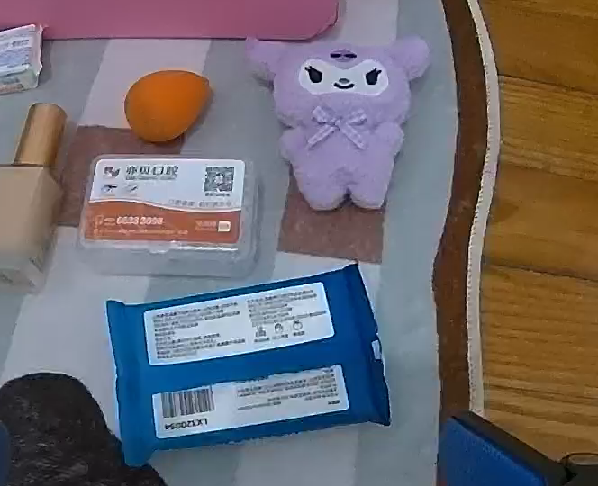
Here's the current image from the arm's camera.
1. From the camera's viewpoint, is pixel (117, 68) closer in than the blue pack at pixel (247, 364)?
No.
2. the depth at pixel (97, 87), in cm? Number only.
41.3
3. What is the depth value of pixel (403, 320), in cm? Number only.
34.1
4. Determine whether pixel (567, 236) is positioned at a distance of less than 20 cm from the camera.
No.
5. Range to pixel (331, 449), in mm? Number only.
308
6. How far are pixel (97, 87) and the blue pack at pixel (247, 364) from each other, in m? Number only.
0.215
